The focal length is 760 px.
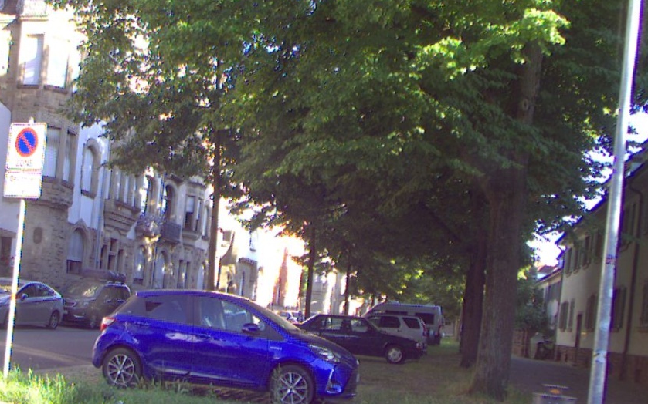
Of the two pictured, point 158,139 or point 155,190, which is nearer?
point 158,139

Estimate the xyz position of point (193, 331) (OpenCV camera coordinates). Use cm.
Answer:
(-183, 175, 1048)

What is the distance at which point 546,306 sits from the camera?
242 feet

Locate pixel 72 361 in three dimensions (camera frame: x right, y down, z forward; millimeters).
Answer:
(-4984, 3016, 14397)

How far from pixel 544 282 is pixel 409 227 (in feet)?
169

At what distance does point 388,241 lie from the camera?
33.6 metres

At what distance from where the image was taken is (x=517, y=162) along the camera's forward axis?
459 inches

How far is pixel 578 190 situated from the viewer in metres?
16.4

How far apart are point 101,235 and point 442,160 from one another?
26.3 meters

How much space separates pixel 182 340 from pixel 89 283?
1861 centimetres

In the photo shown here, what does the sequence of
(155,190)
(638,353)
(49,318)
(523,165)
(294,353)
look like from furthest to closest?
(155,190) > (638,353) > (49,318) > (523,165) > (294,353)

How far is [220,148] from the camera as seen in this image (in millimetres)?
18991

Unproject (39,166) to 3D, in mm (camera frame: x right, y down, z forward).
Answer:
(-3653, -470, 9477)

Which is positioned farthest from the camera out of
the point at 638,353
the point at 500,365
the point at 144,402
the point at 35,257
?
the point at 35,257

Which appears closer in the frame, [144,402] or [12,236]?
[144,402]

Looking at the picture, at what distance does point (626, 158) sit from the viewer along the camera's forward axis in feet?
25.3

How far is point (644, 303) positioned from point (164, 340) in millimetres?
19053

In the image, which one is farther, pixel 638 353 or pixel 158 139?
pixel 638 353

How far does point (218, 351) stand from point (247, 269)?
170ft

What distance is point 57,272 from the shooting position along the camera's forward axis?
31111 millimetres

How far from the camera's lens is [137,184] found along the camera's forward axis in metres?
38.4

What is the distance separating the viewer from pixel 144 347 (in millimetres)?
10513

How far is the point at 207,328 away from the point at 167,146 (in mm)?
9151
